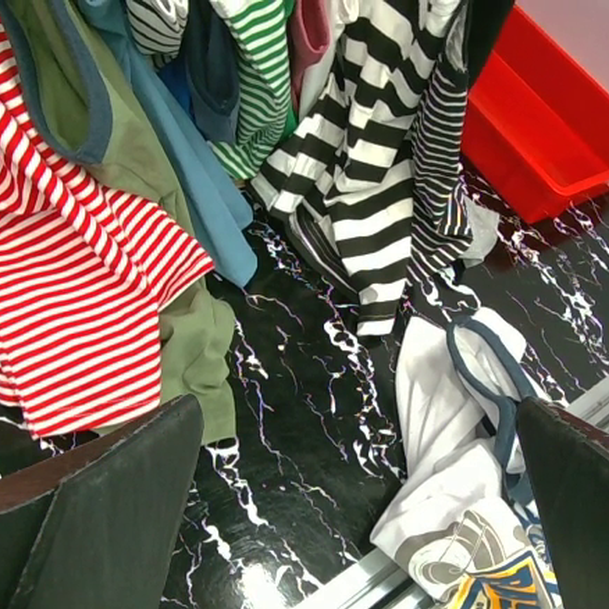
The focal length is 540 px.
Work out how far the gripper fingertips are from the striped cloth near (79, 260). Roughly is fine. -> ~33 cm
